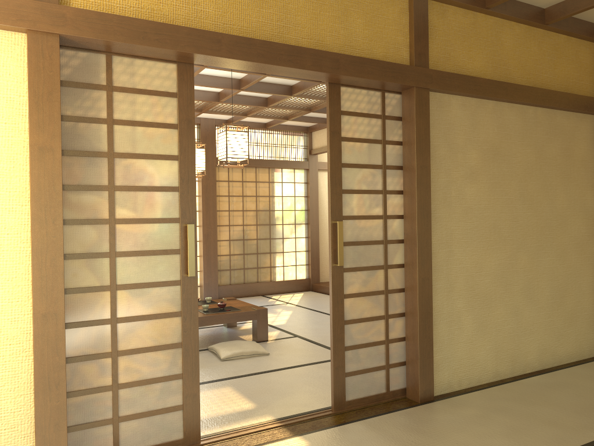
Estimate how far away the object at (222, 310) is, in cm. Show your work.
Edges: (199, 312), (236, 308)
Physical span ≈ 40.0 cm
Apparent span = √((236 - 199)² + (312 - 308)²) = 37 px
Focal length ≈ 510 px
Depth = focal length · physical span / apparent span = 510 · 40.0 / 37 = 551.4 cm
